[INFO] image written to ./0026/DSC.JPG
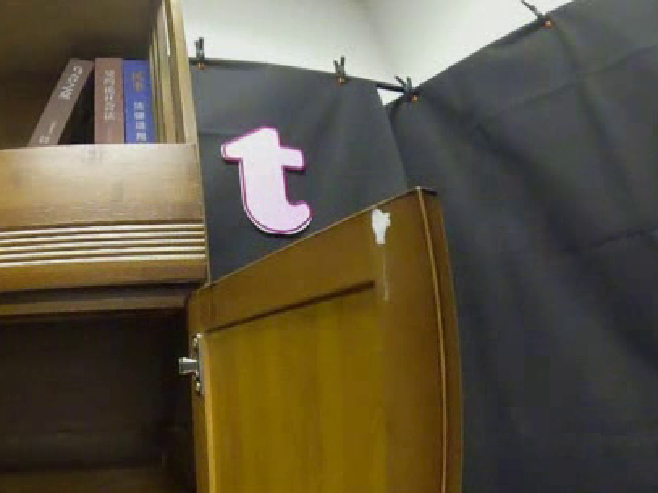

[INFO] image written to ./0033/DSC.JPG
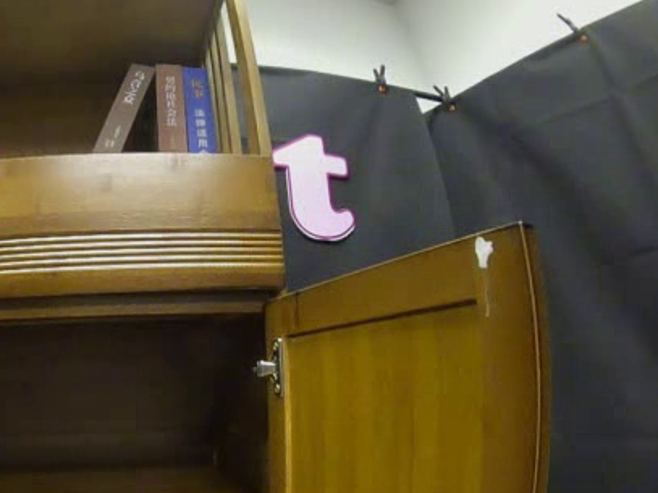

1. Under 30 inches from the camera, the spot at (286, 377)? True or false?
True.
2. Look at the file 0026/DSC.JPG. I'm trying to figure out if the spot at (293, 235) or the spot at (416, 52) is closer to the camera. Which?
The spot at (293, 235).
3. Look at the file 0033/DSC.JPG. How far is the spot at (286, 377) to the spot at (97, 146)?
18.4 inches.
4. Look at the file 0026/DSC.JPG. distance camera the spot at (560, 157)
41.9 inches.
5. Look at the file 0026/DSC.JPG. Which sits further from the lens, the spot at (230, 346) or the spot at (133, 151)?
The spot at (133, 151).
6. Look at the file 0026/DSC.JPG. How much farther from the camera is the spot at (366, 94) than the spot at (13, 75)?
26.7 inches.
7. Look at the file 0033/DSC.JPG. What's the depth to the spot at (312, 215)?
46.8 inches.
